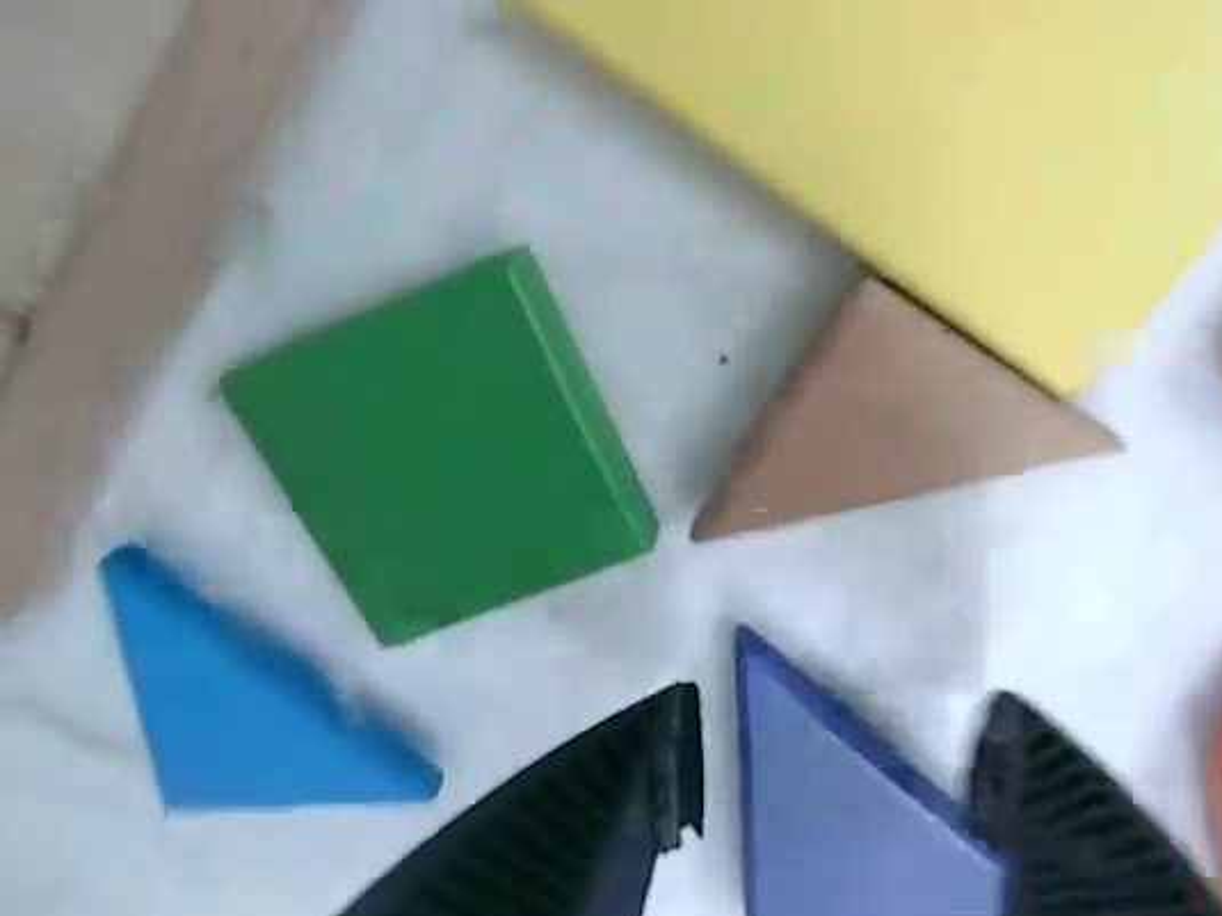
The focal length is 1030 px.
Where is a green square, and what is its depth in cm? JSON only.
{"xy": [435, 448], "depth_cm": 11.2}
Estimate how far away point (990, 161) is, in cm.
10.4
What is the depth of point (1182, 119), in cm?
10.3
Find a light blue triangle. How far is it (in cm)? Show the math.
Location: (229, 695)
Opposite edges: (174, 809), (288, 649)
Apparent size = sqrt((288 - 174)**2 + (809 - 649)**2) = 196 px
Actual size ~ 2.5 cm
Distance from the camera = focal length * actual size / apparent size = 1030 * 2.5 / 196 = 13.1 cm
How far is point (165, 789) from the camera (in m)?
0.129
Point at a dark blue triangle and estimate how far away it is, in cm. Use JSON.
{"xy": [832, 837], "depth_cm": 13.4}
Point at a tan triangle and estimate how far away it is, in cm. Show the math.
Location: (880, 423)
Opposite edges: (857, 283), (907, 499)
Apparent size = sqrt((907 - 857)**2 + (499 - 283)**2) = 222 px
Actual size ~ 2.5 cm
Distance from the camera = focal length * actual size / apparent size = 1030 * 2.5 / 222 = 11.6 cm
